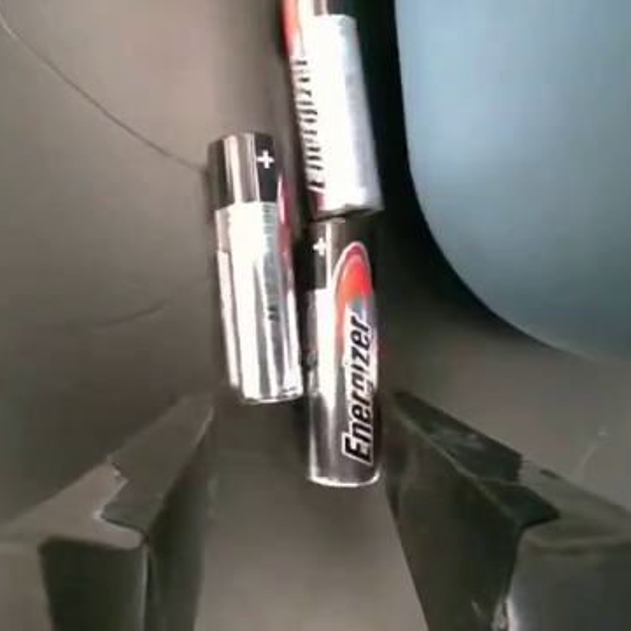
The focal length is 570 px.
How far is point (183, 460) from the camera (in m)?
0.078
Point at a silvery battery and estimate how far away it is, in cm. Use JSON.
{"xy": [246, 183], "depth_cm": 10.8}
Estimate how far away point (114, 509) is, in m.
0.063
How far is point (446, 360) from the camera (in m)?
0.125
